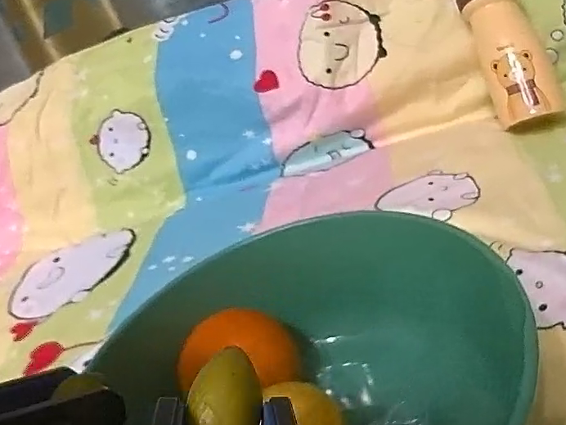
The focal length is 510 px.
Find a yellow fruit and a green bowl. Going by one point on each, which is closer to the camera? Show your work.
Yellow fruit: pixel (223, 404), depth: about 11.7 cm
Green bowl: pixel (410, 318), depth: about 24.8 cm
Comparison: 11.7 < 24.8
Closer to the camera: yellow fruit
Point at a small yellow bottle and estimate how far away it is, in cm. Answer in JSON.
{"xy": [523, 86], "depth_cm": 35.3}
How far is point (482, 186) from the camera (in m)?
0.348
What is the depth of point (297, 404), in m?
0.208
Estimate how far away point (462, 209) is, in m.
0.334
